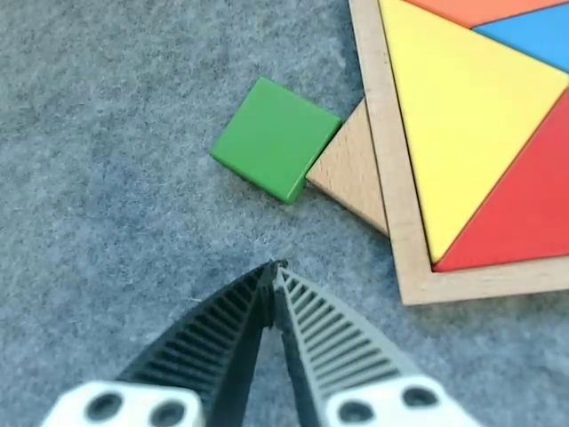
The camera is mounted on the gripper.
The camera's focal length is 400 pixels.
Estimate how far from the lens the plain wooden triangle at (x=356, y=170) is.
5 inches

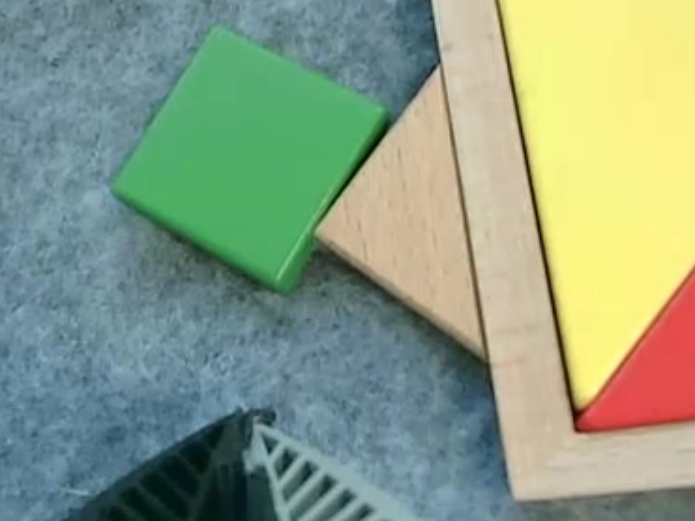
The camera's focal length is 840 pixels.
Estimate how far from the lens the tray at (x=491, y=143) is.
6 inches

